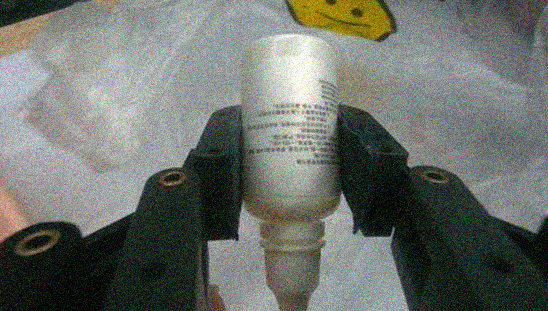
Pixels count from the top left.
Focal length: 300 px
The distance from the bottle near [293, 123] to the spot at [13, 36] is 43.1cm.
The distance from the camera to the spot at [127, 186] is 23.5cm.
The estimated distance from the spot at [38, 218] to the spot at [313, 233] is 21.7cm.
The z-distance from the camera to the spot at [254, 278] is 20.3cm.
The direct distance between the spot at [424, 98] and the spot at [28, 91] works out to 40.3cm.
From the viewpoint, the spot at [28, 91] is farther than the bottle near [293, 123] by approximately 20.2cm.
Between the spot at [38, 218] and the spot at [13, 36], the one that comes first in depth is the spot at [38, 218].
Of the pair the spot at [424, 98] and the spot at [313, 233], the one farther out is the spot at [424, 98].
